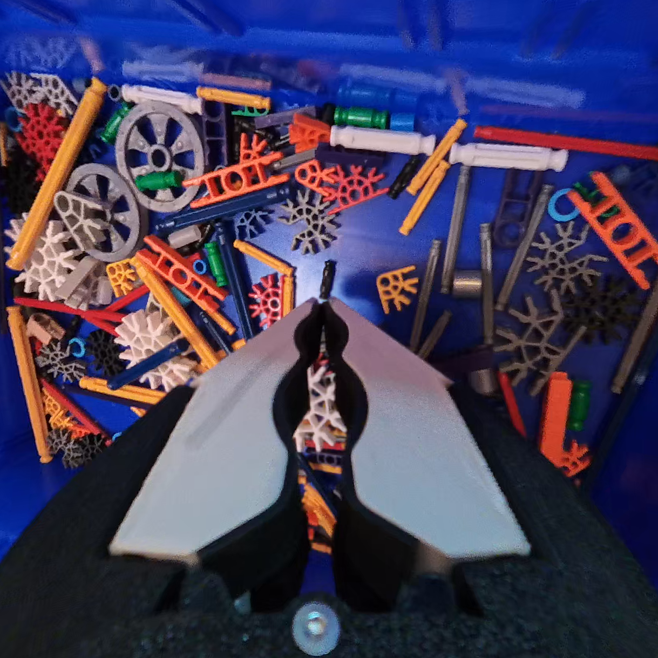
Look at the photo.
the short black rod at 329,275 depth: 16.1 centimeters
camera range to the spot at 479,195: 14.4 centimeters
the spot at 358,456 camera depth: 7.7 centimeters
